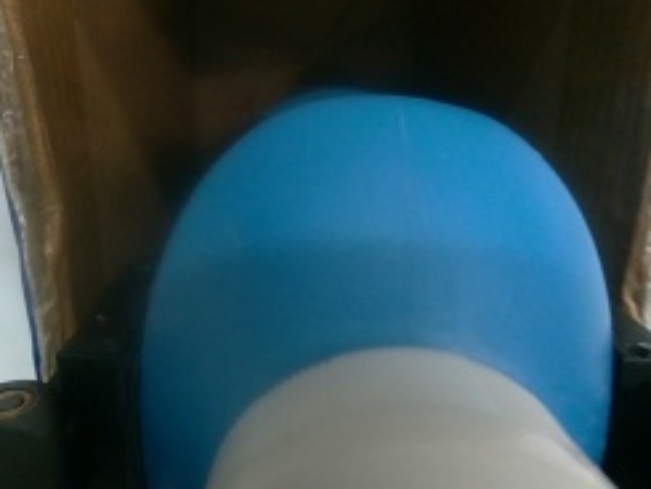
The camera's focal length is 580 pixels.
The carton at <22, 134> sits eighty-two millimetres from the camera.
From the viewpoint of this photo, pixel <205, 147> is two hundred forty-one millimetres away.
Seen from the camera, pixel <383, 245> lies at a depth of sixty-nine millimetres.
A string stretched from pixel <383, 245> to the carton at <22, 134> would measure fifty-six millimetres.
